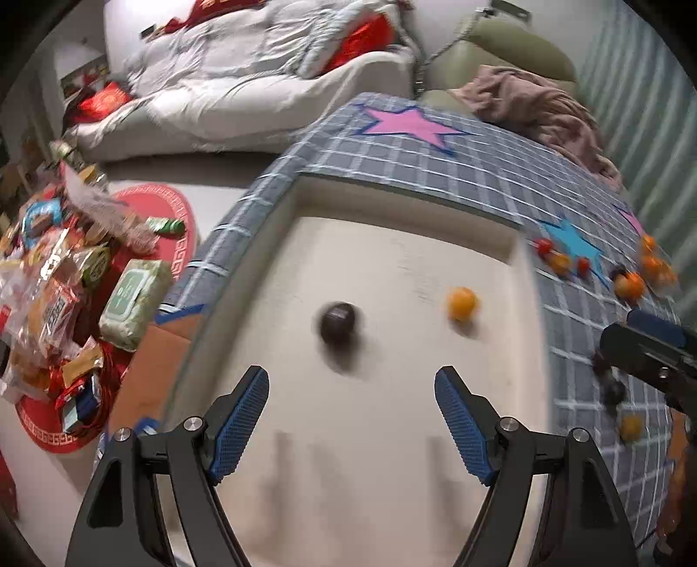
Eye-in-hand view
[request] The point at (182,191): less than 0.5 meters from camera? Return a boolean.
[reply] false
[request] the camera and the point at (240,283) more than 0.066 meters apart? Return a boolean.
[reply] true
[request] In this picture, how far from the camera is the point at (176,323)?
[reply] 0.160 meters
[request] How much distance separates the camera from the point at (197,151)?
[reply] 1.068 meters
